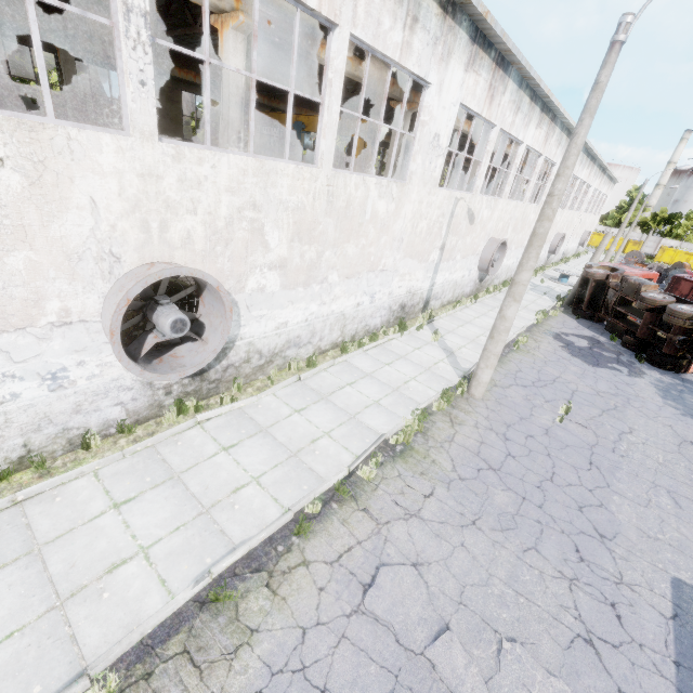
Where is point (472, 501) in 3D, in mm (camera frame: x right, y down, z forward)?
(2556, 3148, 7020)

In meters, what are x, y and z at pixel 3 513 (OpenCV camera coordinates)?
(-5.25, 2.56, 5.31)

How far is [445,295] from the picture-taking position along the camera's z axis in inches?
689

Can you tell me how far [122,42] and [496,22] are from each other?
10889 mm

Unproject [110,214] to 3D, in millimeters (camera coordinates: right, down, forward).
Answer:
(-3690, -2062, 5430)

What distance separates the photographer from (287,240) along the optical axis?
328 inches

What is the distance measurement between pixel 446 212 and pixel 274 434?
1112 cm

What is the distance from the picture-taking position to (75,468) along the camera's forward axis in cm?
620

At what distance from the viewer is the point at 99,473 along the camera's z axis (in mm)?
6188

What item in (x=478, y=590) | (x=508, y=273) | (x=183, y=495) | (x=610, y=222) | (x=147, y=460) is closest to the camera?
(x=478, y=590)

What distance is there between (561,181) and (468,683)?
941 cm

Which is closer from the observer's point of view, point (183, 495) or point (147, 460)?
point (183, 495)

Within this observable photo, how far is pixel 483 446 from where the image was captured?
8.60 metres

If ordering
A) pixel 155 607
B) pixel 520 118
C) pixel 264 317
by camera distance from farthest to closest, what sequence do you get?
pixel 520 118 → pixel 264 317 → pixel 155 607

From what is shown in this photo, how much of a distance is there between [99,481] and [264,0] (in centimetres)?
1273

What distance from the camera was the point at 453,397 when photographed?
10.1 metres

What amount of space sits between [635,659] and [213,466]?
7.28 m

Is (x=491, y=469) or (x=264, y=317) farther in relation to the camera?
(x=264, y=317)

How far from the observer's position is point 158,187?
5777 mm

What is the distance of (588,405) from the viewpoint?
37.1 ft

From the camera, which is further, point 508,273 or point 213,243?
point 508,273

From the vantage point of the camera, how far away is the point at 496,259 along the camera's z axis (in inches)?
758

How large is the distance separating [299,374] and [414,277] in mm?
6786
